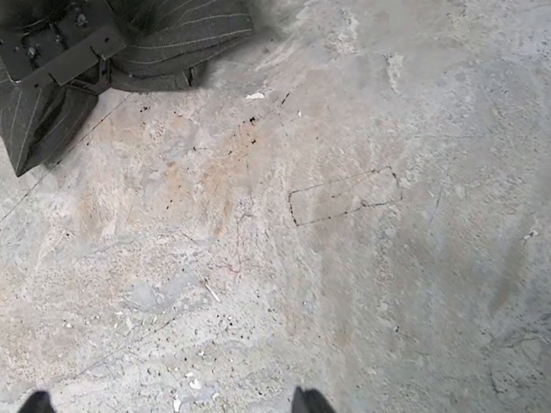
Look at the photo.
Q1. Along the viewing direction, how far away is the point at (324, 93)? Use a full sentence.
A1. Seen from the camera, the point at (324, 93) lies at a depth of 29.2 cm.

Q2. How far is the point at (55, 206) from where the picture was taken? Use a full sentence.
A2. The distance between the lens and the point at (55, 206) is 31.1 cm.

Q3. How much distance lies between the point at (55, 206) and the point at (324, 93), point to point? Use a full sentence.
A3. The point at (55, 206) and the point at (324, 93) are 18.9 cm apart.

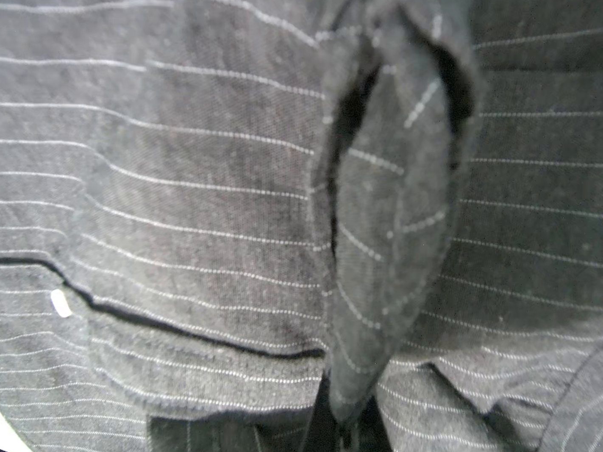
Q4. Along the viewing direction, how far away is the point at (585, 295)? Use a full sentence.
A4. Seen from the camera, the point at (585, 295) lies at a depth of 7.5 cm.

Q5. How far is the point at (459, 412) from where the picture was taken? Use a full sentence.
A5. The distance between the lens and the point at (459, 412) is 10.8 cm.

Q6. How much distance lies between the point at (494, 278) and the point at (54, 191), point to point? Use a full sentence.
A6. The point at (494, 278) and the point at (54, 191) are 15.4 cm apart.

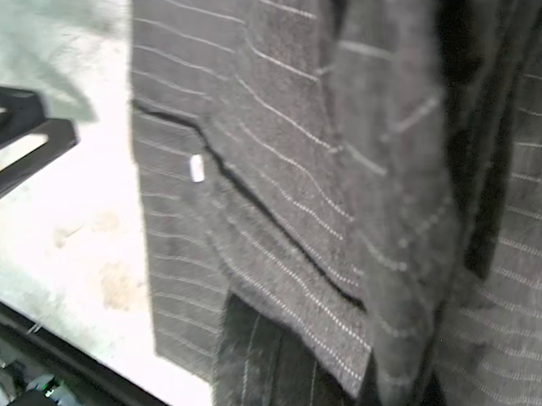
Q7. Along the viewing direction, how far away is the point at (15, 70)? Use a full sentence.
A7. Seen from the camera, the point at (15, 70) lies at a depth of 32.3 cm.

Q8. How far is the point at (47, 72) from where the picture was taken? Use a full sentence.
A8. The distance between the lens and the point at (47, 72) is 30.1 cm.

Q9. How much distance lies between the point at (47, 72) and the point at (84, 261), point to point? Use a full sentence.
A9. The point at (47, 72) and the point at (84, 261) are 13.3 cm apart.

